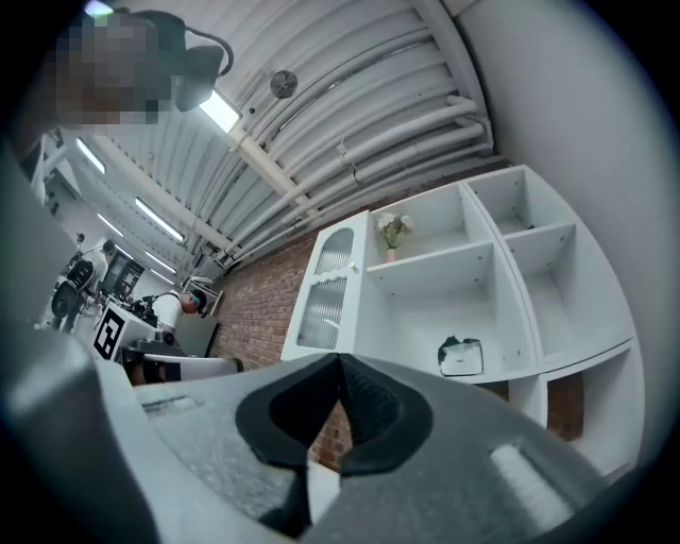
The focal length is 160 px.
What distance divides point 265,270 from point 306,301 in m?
1.63

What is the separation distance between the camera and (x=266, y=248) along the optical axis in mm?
2243

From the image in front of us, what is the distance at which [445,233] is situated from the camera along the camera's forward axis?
694mm

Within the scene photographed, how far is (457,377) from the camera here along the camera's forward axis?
0.819 feet

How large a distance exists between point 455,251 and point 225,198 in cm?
283.6

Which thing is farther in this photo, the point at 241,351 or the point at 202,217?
the point at 202,217

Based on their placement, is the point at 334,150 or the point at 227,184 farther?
the point at 227,184

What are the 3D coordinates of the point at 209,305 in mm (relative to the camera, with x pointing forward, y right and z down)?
(2618, -2580, 695)

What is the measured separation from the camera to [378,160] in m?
1.07

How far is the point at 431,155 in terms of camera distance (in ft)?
3.09

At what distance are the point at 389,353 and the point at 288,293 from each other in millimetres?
1063

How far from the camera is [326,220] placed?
1680mm

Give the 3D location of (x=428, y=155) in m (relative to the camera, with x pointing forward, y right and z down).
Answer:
(0.945, 0.647, -0.844)

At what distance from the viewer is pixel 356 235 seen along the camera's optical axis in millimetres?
663

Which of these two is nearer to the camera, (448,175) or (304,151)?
(448,175)

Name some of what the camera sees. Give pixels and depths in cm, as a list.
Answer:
- flowers (393,227): 61.6 cm

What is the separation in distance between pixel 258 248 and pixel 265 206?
1.974ft

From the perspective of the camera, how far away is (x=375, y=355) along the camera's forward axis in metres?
0.47
